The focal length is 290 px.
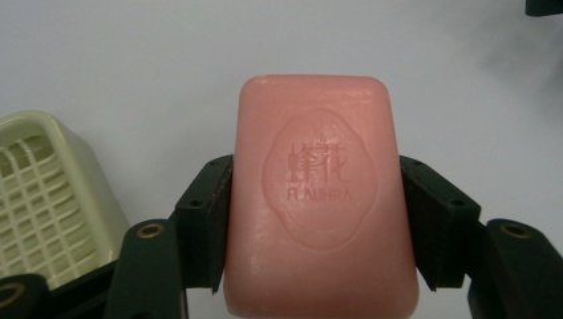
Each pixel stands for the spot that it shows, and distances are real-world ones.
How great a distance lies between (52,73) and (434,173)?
0.871 feet

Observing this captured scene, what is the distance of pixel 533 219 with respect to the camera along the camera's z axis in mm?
180

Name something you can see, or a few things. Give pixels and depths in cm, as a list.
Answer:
- pink soap bar (320,200): 7.9 cm
- cream soap dish (45,200): 15.8 cm

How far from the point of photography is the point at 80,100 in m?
0.208

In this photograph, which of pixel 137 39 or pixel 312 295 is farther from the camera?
pixel 137 39

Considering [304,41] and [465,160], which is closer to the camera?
[465,160]

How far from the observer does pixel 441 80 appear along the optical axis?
8.97 inches

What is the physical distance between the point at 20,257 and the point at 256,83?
15.3cm

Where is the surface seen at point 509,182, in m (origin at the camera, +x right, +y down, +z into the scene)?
(0.152, 0.015, 0.190)

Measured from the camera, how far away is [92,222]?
0.138 m

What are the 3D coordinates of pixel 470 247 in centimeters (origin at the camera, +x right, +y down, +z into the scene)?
(4.6, 2.1, 6.9)

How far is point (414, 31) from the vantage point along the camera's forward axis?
252 mm

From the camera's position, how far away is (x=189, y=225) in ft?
0.224

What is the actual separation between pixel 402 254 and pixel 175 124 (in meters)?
0.172

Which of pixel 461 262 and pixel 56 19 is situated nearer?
pixel 461 262

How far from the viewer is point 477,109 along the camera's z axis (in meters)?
0.216

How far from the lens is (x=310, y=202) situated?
78mm

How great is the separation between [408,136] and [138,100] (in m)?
0.196
